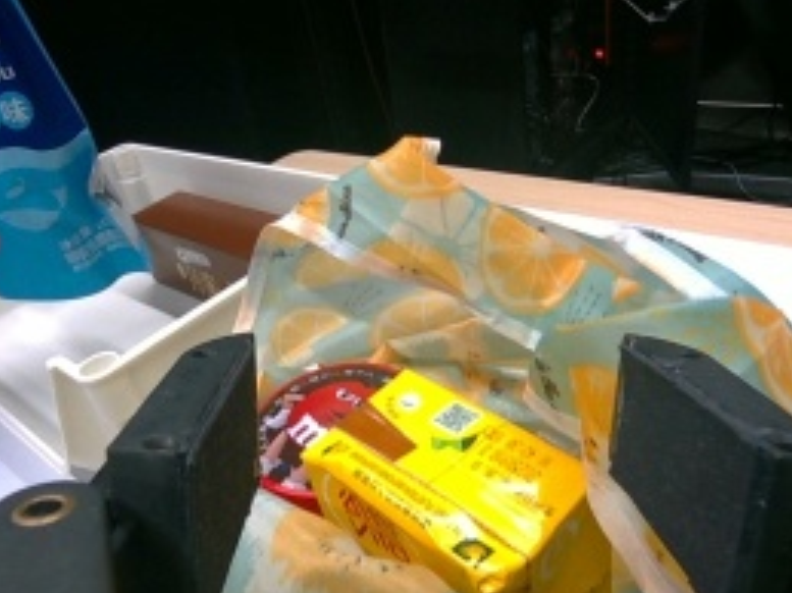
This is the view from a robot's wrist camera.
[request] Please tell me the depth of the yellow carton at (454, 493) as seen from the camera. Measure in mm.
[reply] ~145 millimetres
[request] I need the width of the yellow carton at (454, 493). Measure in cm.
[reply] ~3.8 centimetres
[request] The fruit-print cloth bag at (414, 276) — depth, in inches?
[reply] ~9.3 inches
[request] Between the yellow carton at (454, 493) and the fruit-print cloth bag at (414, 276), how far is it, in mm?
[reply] ~108 millimetres
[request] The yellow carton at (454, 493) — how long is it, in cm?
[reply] ~7.8 centimetres
